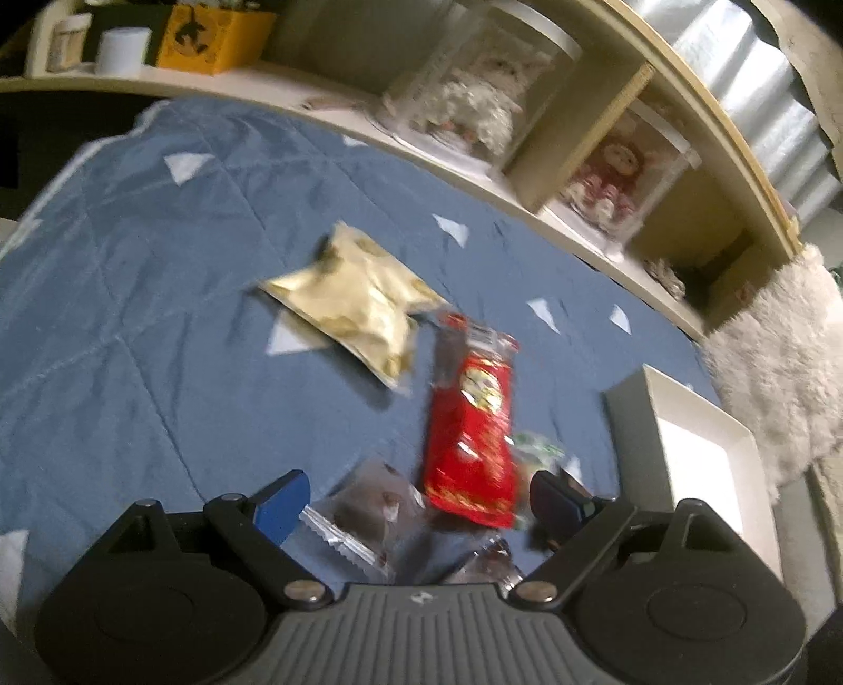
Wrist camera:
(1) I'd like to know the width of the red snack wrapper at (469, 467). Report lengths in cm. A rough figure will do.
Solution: 4
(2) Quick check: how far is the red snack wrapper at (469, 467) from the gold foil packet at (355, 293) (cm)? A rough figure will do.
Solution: 10
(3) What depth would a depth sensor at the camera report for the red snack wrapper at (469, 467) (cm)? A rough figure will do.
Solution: 18
